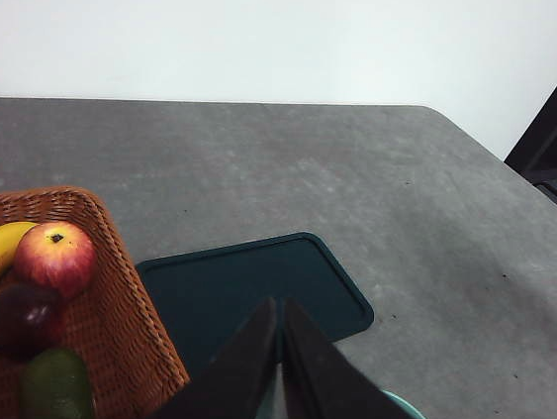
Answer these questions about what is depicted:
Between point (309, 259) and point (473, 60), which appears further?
point (473, 60)

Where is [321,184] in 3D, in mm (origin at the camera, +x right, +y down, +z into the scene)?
(73, -43, 772)

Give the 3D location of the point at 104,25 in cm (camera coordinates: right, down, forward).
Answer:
(-26.3, -27.9, 68.0)

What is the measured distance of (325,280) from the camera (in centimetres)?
59.3

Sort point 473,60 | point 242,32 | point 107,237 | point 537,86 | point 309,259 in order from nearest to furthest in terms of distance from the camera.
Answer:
point 107,237 → point 309,259 → point 242,32 → point 473,60 → point 537,86

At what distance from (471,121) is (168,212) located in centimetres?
106.5

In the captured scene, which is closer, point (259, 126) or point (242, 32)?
point (242, 32)

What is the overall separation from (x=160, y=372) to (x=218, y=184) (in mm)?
353

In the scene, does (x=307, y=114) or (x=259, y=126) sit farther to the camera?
(x=307, y=114)

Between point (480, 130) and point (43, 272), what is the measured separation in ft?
4.376

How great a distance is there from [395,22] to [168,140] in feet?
1.836

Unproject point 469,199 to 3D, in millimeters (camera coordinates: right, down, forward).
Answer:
(378, -20, 891)

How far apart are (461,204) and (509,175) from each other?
0.838ft

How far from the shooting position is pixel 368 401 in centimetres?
7.4

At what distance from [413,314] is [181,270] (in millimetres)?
308

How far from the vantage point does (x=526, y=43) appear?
1.215 meters

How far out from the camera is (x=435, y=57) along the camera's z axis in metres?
1.088

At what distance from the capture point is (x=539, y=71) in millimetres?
1331

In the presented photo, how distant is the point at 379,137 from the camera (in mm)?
984

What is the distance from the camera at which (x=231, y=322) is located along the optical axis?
0.498m

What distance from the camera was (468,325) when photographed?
0.616 metres

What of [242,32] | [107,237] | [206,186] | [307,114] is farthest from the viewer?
[307,114]

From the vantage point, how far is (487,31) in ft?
3.647
